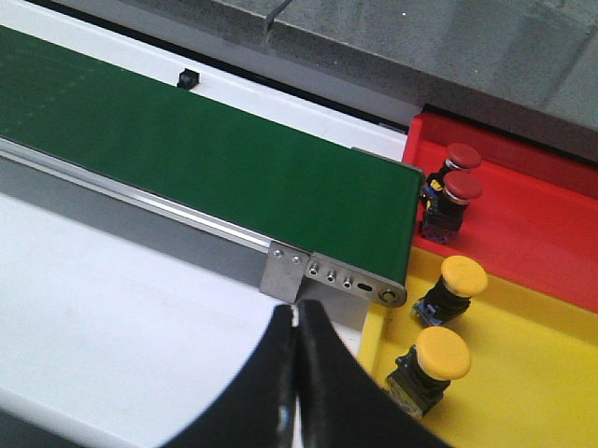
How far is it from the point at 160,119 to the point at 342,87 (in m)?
0.279

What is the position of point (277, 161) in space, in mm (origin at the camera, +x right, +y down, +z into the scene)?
(-18, -48, 428)

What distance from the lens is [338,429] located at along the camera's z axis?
64 millimetres

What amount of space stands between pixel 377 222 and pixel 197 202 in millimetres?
153

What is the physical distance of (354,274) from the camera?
1.168ft

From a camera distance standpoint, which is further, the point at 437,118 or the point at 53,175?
the point at 437,118

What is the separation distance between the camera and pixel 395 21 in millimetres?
656

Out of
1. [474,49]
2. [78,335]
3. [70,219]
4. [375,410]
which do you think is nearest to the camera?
[375,410]

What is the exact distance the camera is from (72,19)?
67.8 cm

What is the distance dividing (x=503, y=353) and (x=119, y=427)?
0.316 m

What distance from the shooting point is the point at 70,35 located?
0.647 m

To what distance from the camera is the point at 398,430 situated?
2.50 inches

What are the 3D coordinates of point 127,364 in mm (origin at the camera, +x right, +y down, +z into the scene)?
(-125, 112, 343)

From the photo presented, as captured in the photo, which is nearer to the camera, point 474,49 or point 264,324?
point 264,324

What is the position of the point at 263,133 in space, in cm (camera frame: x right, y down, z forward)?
(-3.3, -7.9, 45.5)

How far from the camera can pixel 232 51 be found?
2.104ft

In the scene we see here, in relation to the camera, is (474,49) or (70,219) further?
(474,49)

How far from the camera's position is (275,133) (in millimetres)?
458

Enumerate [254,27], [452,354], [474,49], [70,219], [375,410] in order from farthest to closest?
1. [474,49]
2. [254,27]
3. [70,219]
4. [452,354]
5. [375,410]

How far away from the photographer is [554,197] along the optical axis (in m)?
0.588

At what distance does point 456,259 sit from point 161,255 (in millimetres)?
255

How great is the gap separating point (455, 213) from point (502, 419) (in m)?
0.188

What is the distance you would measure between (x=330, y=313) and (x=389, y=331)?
0.053 metres
